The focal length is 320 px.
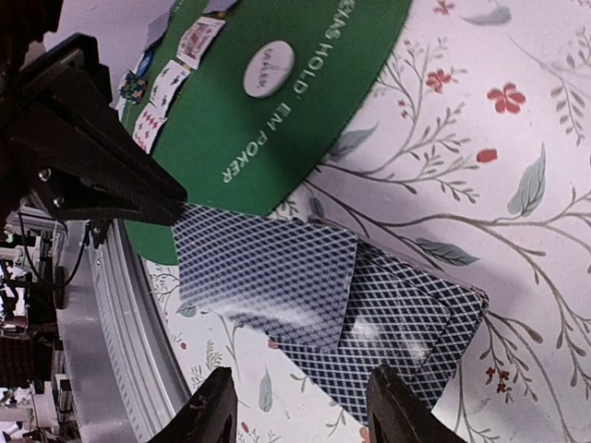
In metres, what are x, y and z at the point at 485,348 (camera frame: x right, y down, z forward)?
(0.075, 0.051, 0.103)

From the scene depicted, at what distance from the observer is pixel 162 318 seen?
0.849ft

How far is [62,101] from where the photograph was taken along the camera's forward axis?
9.6 centimetres

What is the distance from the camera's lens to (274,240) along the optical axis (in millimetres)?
124

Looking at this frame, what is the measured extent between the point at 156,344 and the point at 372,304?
242 mm

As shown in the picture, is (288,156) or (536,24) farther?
(288,156)

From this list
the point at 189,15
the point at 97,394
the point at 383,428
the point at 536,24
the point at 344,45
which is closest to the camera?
the point at 383,428

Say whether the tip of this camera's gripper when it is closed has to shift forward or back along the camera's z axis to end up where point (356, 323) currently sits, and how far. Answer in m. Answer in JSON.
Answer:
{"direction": "forward", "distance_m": 0.024}

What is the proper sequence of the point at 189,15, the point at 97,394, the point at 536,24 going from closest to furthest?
1. the point at 536,24
2. the point at 189,15
3. the point at 97,394

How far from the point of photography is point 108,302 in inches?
14.11

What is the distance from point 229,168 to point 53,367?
0.861 meters

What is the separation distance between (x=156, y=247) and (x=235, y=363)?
145 millimetres

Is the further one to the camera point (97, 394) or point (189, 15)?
point (97, 394)

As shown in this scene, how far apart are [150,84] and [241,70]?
23.1 centimetres

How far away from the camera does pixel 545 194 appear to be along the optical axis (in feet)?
0.318

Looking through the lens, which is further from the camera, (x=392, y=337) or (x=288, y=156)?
(x=288, y=156)

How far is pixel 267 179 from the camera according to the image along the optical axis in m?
0.194

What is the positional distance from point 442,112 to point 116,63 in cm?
62.7

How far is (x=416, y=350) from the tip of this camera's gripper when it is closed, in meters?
0.043

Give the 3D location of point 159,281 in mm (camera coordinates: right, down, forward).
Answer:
(-128, 58, 271)

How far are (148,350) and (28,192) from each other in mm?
217

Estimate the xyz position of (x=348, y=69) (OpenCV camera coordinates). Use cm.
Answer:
(3.0, -8.7, 16.7)

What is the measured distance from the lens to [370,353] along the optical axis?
11.1 cm

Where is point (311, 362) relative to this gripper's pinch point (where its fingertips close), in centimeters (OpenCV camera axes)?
(0.5, 0.8, 3.1)

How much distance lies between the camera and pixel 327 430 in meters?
0.140

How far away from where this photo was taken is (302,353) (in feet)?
0.416

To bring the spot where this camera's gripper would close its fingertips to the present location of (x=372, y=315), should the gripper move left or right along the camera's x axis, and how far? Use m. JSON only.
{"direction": "right", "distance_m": 0.027}
